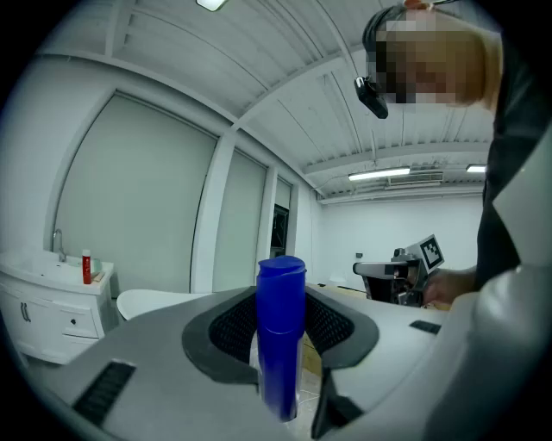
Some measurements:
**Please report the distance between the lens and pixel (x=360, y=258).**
2.85 metres.

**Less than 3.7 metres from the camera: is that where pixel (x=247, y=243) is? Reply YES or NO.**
YES.

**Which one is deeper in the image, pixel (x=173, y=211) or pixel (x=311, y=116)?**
Pixel (x=311, y=116).

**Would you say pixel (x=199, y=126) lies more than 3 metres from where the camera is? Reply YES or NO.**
NO.

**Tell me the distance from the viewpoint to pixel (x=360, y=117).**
1.27 metres.

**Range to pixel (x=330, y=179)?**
2.93 metres.

